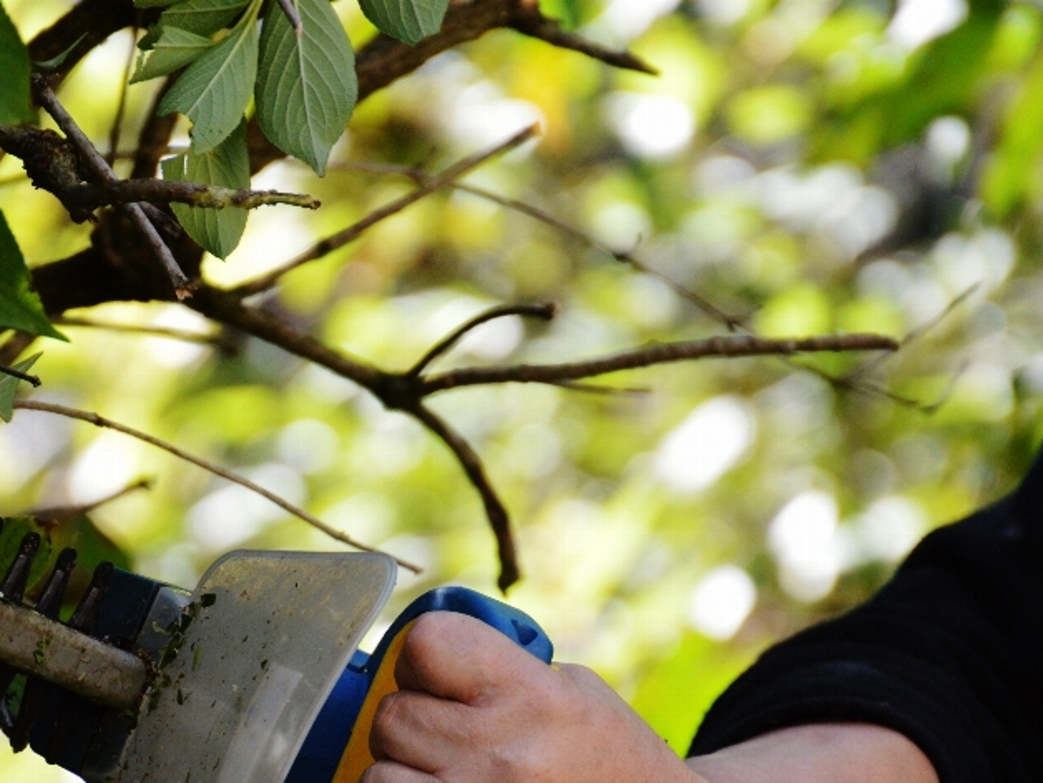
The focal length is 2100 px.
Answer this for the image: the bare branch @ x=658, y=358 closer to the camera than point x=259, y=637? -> No.
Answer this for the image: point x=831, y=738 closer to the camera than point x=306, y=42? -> No.
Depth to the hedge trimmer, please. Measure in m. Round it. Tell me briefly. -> It's roughly 0.68 m from the lens.
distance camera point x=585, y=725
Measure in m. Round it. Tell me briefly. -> Looks like 0.64 m.
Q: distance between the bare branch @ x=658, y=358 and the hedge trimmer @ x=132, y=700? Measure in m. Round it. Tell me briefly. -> Around 0.28 m, point to point.
